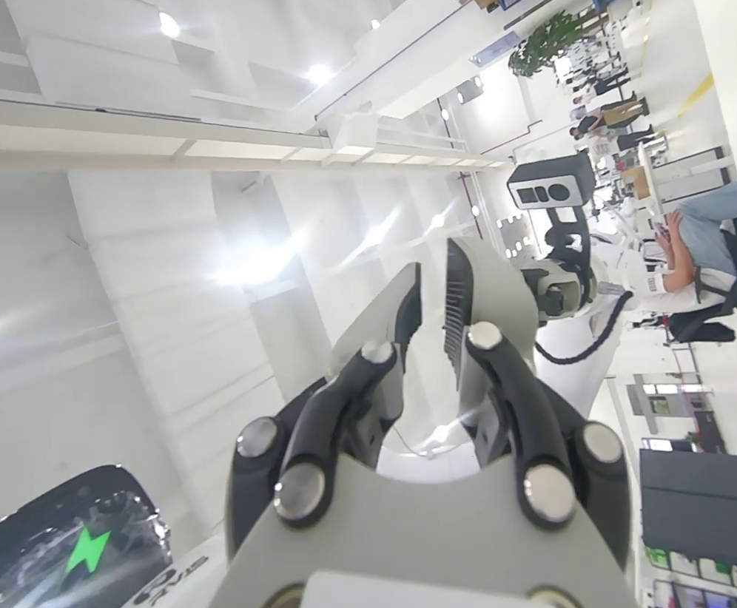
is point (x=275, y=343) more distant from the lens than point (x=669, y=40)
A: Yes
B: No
A: Yes
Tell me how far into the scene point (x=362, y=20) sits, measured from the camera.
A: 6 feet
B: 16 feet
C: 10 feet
B: 16 feet
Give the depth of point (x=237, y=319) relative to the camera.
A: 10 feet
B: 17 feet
B: 17 feet
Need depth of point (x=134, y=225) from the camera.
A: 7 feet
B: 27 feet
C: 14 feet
C: 14 feet
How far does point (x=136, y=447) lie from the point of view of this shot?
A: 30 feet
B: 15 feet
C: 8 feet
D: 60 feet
B: 15 feet
